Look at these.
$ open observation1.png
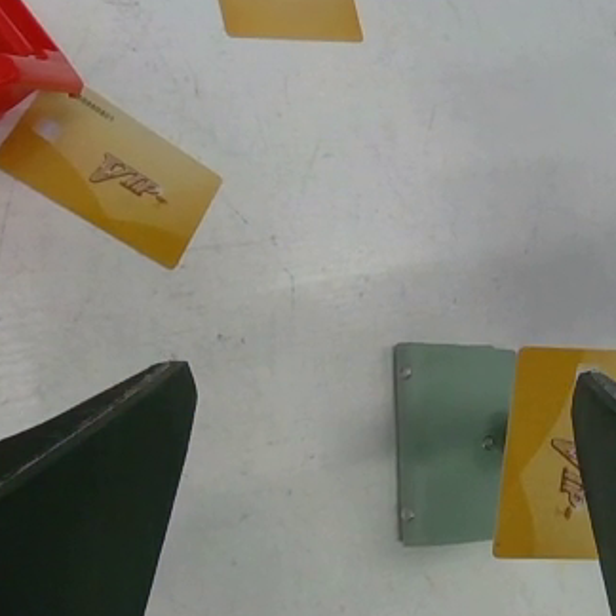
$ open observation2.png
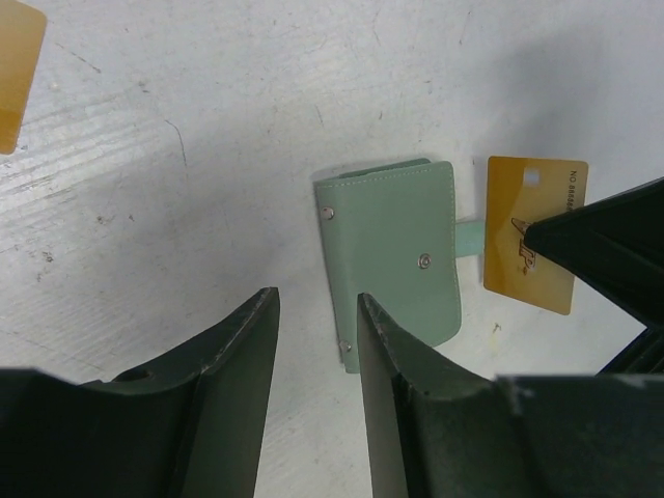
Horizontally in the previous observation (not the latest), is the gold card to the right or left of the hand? left
